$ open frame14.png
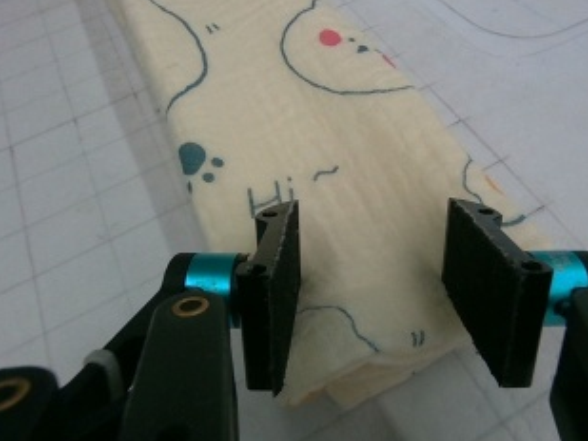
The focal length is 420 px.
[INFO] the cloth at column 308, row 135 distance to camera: 124 mm
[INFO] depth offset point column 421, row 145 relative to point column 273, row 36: -44 mm
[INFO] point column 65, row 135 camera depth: 158 mm
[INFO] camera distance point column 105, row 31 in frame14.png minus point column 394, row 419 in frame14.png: 91 mm
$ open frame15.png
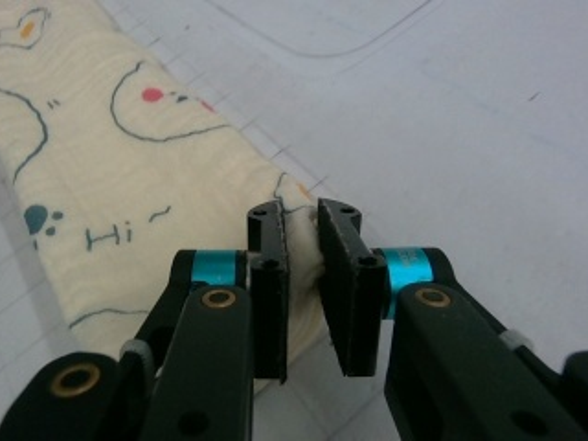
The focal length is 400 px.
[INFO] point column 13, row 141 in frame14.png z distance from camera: 161 mm
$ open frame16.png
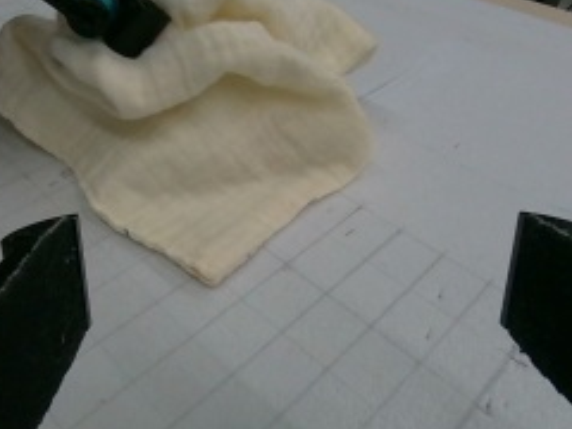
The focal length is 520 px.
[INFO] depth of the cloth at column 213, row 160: 216 mm
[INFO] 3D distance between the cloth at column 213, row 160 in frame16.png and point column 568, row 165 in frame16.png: 168 mm
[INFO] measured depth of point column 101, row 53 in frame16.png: 192 mm
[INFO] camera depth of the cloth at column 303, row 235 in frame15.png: 98 mm
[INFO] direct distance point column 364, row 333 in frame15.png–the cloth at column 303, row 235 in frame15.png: 29 mm
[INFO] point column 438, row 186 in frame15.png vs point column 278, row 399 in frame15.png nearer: point column 278, row 399 in frame15.png
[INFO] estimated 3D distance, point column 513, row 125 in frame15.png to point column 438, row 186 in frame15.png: 33 mm
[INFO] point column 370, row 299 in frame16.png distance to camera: 188 mm
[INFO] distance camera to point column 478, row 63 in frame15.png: 147 mm
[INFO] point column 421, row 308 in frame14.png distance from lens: 89 mm
